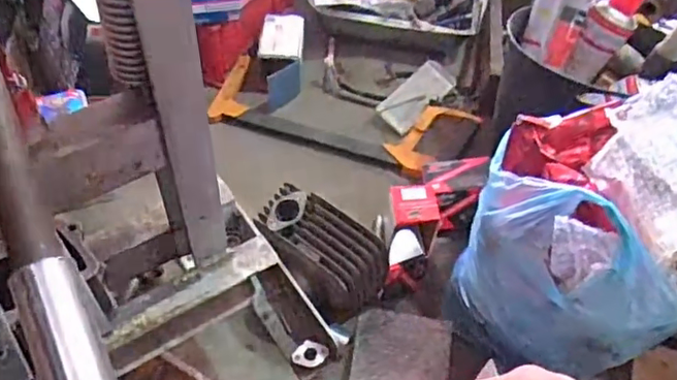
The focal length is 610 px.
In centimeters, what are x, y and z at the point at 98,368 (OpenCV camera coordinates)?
(-9.4, 6.9, 23.9)

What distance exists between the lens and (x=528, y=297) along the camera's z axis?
1.804 ft

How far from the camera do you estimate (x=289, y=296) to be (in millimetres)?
598

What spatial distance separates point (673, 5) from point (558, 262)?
2.823ft

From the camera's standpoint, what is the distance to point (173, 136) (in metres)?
0.420

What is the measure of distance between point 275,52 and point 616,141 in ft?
1.976

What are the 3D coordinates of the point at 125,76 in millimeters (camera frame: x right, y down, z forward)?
(-139, -74, 400)

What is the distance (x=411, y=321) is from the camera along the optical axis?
0.756m

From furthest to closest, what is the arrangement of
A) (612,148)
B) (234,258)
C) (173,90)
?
(234,258)
(612,148)
(173,90)

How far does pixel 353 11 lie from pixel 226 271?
23.36 inches

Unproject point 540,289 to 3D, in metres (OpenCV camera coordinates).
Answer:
(0.174, 0.086, 0.529)

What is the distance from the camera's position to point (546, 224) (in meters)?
0.512

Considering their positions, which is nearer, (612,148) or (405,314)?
(612,148)

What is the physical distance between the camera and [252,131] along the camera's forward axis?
3.019 feet

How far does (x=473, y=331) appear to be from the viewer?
0.732 m

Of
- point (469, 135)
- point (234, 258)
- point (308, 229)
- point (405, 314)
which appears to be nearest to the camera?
point (234, 258)

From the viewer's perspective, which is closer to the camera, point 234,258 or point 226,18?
point 234,258

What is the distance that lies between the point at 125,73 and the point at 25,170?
5.69 inches

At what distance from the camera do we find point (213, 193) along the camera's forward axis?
501 millimetres

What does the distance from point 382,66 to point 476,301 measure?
0.491 metres

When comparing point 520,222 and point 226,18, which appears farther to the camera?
point 226,18

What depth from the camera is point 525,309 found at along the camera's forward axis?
56.1 cm

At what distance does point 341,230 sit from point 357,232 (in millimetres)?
19
